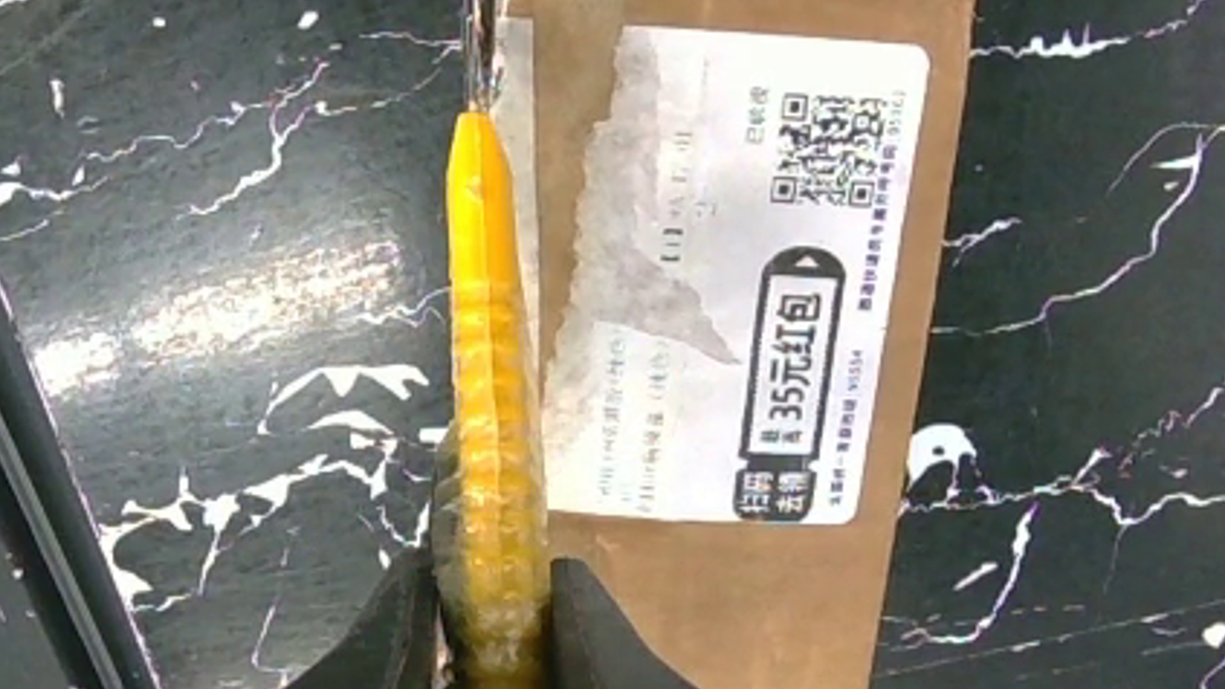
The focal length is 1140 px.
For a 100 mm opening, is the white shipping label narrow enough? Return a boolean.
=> true
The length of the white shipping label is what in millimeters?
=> 75
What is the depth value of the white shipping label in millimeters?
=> 167
